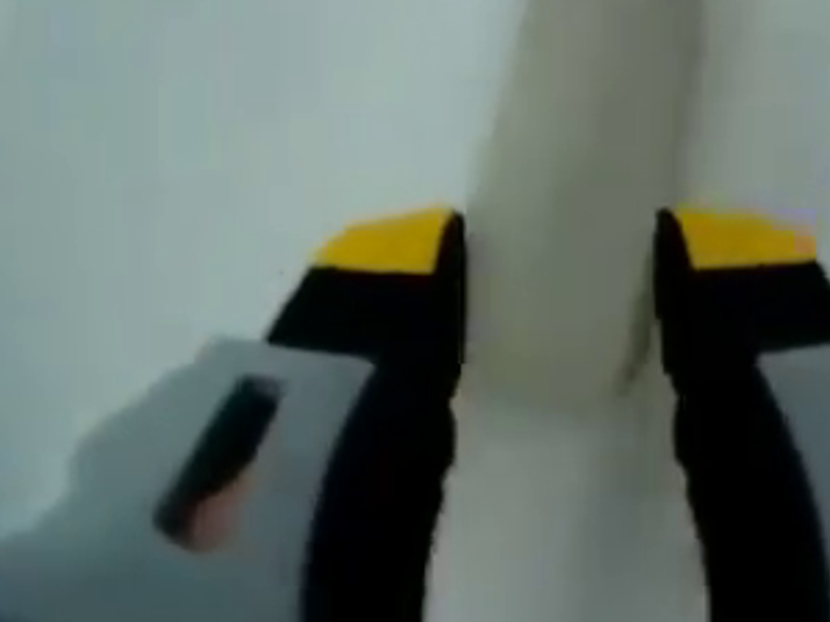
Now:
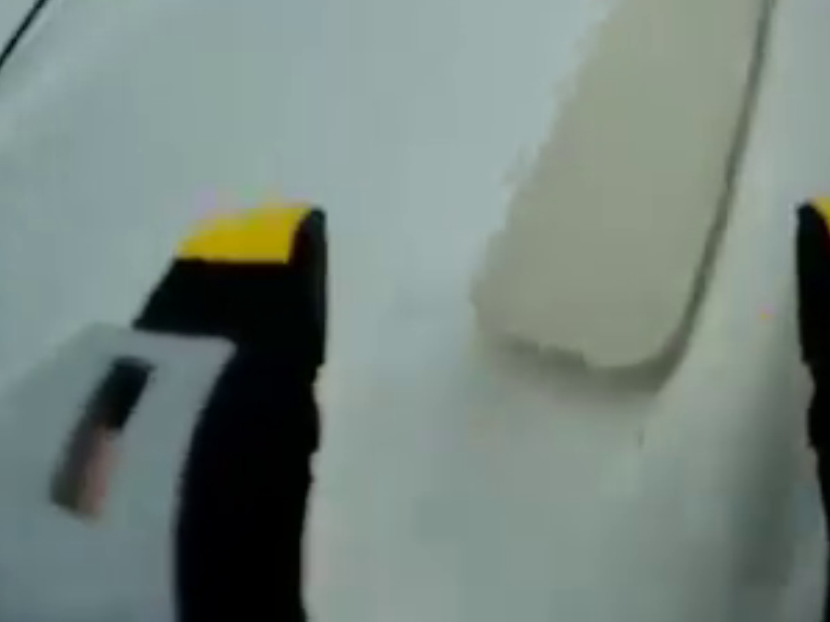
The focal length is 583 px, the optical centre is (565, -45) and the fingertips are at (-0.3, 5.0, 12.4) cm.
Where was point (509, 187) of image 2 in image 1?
[461, 192]
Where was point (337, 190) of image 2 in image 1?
[280, 194]
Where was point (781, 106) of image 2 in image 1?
[719, 92]
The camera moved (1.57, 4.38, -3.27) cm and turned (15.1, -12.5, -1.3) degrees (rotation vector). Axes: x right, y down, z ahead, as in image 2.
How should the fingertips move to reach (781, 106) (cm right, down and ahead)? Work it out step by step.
Same point in image 1: (719, 92)
Lens distortion: large, but it has little effect on this depth
Without the rotation = (719, 92) rotated by (-15.1, 12.5, 1.3) degrees = (888, 299)
Shift in y = 299 - 106 = 193 px
Pixels from centre = 299 - (-45) = 344 px
Depth = (focal length * move down - pixels from centre * move ahead) / shift = (583 * 4.38 - 344 * (-3.27)) / 193 = (2553.54 - (-1124.88)) / 193 = 3678.42 / 193 = 19.1 cm
Right of the camera: about 7.6 cm
Down from the camera: about 5.3 cm
Offset = (right, down, depth) - fingertips = (7.6, 5.3, 19.1) - (-0.3, 5.0, 12.4) = (7.9, 0.3, 6.7) cm
Between the fingers? no
